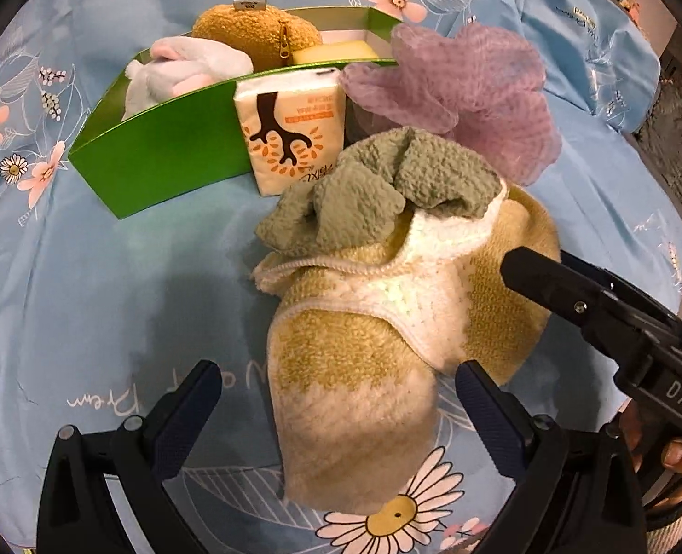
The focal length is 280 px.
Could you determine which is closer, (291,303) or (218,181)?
(291,303)

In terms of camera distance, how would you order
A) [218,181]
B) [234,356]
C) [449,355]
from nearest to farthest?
[449,355]
[234,356]
[218,181]

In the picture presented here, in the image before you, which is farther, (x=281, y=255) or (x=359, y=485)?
(x=281, y=255)

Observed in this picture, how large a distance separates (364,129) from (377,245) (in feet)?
0.231

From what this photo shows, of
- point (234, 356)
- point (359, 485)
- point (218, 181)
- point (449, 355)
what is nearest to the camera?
point (359, 485)

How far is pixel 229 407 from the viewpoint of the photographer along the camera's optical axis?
0.117m

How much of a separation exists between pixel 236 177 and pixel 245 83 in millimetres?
74

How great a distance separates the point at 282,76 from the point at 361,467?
17.5 cm

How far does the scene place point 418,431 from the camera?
0.090 m

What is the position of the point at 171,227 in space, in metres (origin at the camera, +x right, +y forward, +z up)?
(-0.109, 0.156, 0.032)

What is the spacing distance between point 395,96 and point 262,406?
0.495 ft

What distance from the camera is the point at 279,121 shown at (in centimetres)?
12.0

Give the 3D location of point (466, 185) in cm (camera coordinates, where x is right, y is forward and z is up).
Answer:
(4.3, 8.8, 3.2)

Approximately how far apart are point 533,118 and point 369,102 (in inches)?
3.24

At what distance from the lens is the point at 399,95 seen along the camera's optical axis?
10.0 cm

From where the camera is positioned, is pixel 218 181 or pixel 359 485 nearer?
pixel 359 485

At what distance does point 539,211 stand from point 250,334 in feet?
0.595

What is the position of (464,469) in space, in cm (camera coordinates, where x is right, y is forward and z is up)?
(6.2, 10.8, -9.7)

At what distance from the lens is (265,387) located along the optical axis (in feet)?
0.402

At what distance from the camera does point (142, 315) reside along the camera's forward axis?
0.430ft

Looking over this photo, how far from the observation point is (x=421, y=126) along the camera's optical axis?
10.5 centimetres

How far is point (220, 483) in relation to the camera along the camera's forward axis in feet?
0.326

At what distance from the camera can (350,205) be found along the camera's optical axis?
9.5 cm
